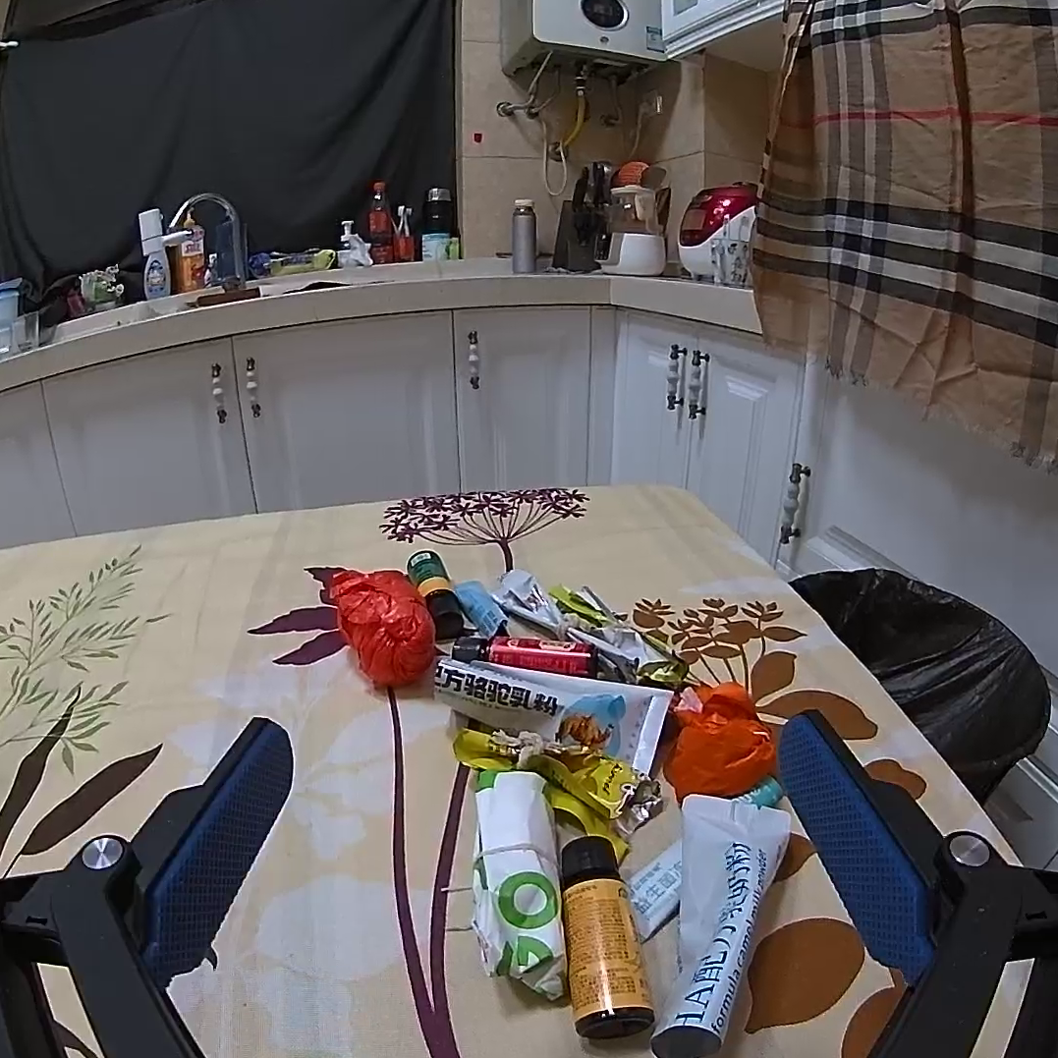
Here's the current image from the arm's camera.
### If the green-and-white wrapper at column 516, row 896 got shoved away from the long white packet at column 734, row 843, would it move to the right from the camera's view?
no

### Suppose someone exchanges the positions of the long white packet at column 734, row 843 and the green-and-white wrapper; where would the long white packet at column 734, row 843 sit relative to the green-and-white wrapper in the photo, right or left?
left

